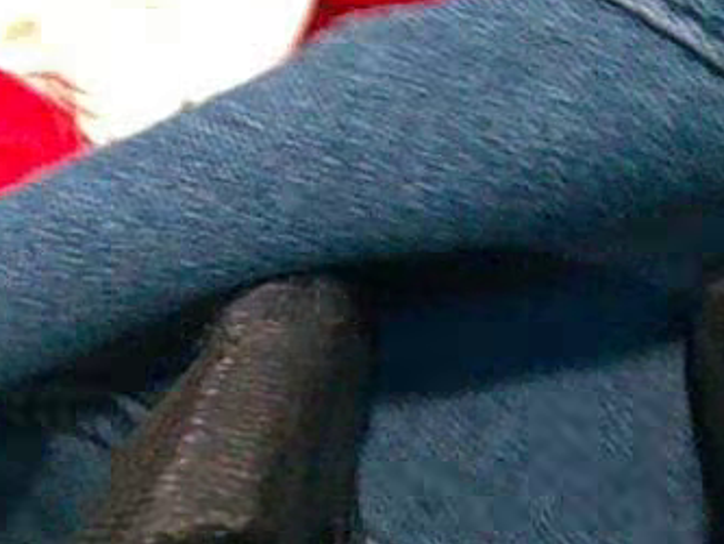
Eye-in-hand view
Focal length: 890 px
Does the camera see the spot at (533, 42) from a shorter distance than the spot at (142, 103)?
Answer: yes
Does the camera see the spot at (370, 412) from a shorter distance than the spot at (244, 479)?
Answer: no
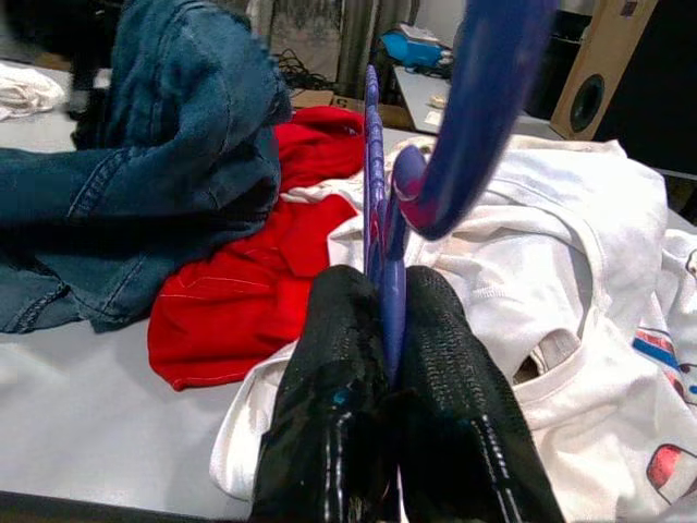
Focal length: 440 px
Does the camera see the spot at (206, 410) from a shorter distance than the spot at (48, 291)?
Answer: yes
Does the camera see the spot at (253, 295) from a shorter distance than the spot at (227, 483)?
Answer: no
